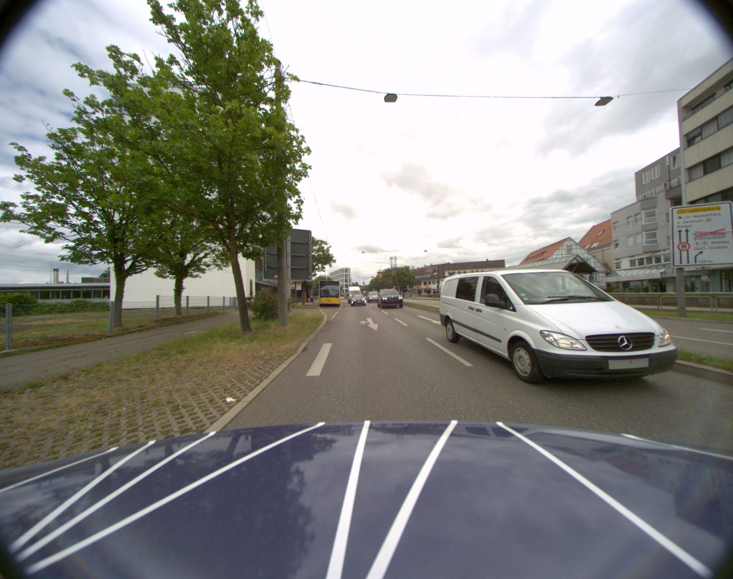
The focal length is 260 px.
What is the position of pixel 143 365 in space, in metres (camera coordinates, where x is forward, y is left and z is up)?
(5.82, 5.06, -1.66)

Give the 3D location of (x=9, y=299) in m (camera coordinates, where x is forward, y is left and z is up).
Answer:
(24.36, 33.94, -0.71)

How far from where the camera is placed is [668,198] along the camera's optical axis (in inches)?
1247

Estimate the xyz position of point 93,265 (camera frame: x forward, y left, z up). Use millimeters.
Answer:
(9870, 10531, 1047)

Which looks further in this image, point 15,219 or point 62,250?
point 62,250

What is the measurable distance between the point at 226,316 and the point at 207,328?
5912 mm

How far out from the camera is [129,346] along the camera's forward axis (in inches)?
307

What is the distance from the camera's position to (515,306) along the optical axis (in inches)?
229

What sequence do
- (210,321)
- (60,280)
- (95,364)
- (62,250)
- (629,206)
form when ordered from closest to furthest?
(95,364) → (62,250) → (210,321) → (629,206) → (60,280)

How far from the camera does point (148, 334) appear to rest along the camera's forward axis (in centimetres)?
995

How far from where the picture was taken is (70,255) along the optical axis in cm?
1023

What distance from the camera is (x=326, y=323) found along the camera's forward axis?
13033mm

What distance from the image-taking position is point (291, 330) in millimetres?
10237

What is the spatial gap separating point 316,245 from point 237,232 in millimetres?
17340

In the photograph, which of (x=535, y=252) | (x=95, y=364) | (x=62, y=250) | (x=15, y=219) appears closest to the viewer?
(x=95, y=364)

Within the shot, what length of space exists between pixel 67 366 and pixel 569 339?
9.98 m

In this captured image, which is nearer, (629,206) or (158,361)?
(158,361)

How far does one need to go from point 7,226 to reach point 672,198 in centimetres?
5502

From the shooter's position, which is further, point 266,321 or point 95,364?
point 266,321

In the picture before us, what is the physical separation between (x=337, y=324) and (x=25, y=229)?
11.4m

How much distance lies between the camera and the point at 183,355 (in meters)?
6.54

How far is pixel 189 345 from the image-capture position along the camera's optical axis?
747 centimetres

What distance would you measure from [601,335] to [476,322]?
2017 millimetres
